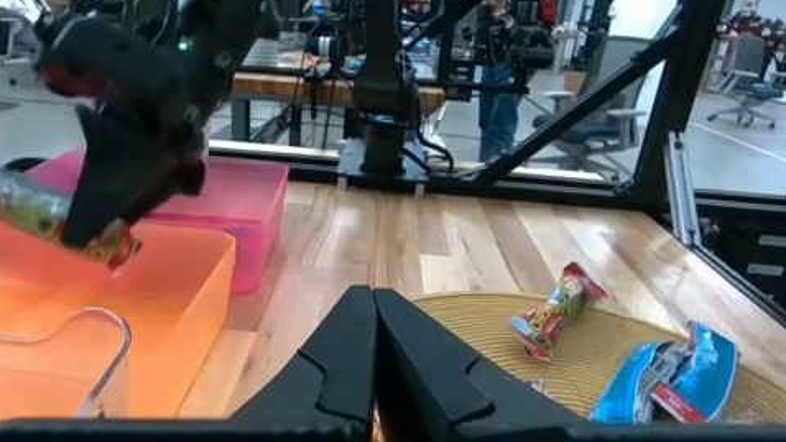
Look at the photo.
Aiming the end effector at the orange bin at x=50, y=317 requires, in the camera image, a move down.
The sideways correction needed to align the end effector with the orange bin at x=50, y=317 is 230 mm to the left.
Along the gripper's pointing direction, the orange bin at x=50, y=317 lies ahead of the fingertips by 265 mm.
